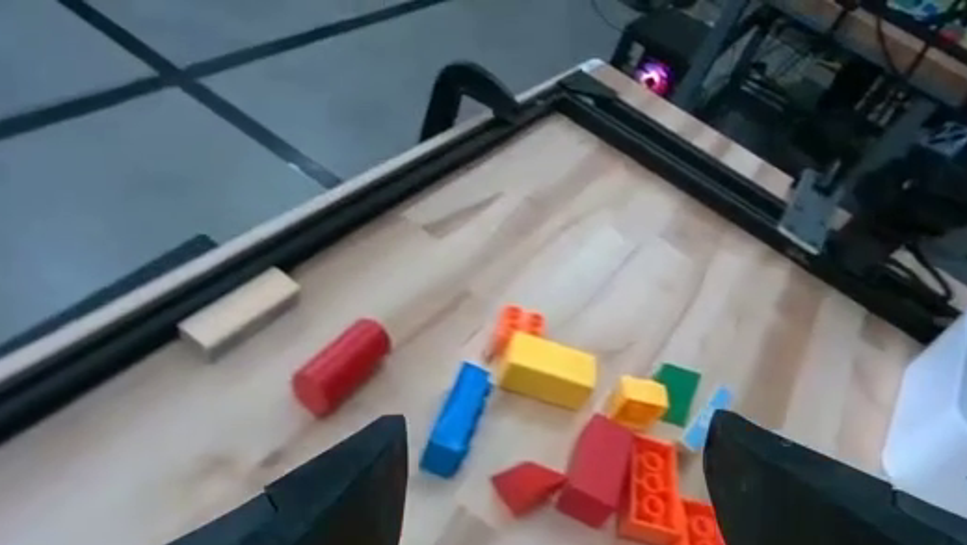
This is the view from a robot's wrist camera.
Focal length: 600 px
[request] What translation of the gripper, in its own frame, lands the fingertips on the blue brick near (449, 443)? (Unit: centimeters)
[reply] 3.9 cm left; 11.6 cm down; 20.5 cm forward.
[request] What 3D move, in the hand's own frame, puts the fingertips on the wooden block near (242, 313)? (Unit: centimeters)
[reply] 17.1 cm left; 5.6 cm down; 26.0 cm forward.
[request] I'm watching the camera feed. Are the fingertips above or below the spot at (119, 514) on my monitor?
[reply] Above.
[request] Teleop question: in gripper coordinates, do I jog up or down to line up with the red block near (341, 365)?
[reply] Down.
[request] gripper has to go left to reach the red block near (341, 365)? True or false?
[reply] True.
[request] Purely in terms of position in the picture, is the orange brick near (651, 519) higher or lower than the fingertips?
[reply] Lower.
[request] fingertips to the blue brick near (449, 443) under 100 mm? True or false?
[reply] False.
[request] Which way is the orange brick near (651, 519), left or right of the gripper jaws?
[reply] Right.
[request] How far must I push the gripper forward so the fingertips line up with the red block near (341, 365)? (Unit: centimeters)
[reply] 23.5 cm.
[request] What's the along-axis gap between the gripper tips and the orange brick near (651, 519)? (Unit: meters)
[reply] 0.211 m.
